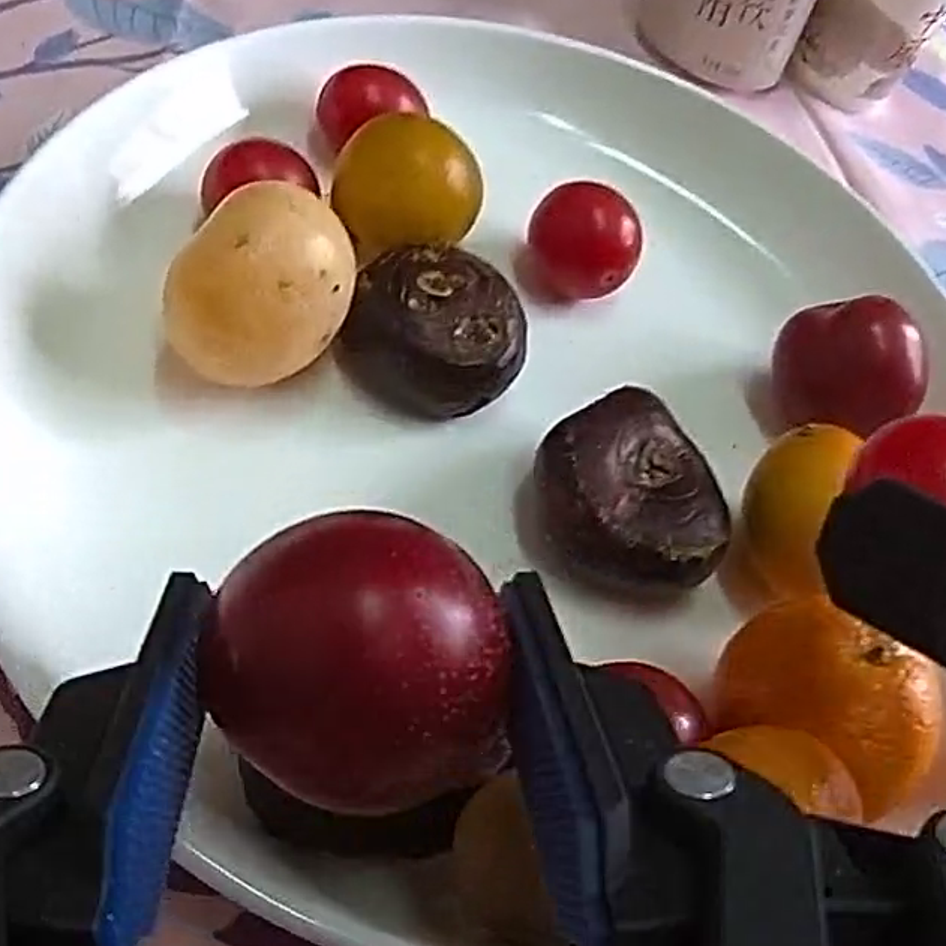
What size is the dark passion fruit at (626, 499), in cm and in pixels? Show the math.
Physical span ≈ 4.1 cm
Opposite edges: (578, 412), (676, 588)
Apparent span = √((676 - 578)² + (588 - 412)²) = 201 px
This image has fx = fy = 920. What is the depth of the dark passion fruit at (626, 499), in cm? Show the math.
Distance from the camera = focal length · physical span / apparent span = 920 · 4.1 / 201 = 18.8 cm
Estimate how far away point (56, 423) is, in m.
0.180
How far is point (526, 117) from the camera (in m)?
0.271
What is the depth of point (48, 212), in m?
0.198
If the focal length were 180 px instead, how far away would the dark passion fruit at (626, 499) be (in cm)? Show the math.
Distance from the camera = focal length · physical span / apparent span = 180 · 4.1 / 201 = 3.7 cm
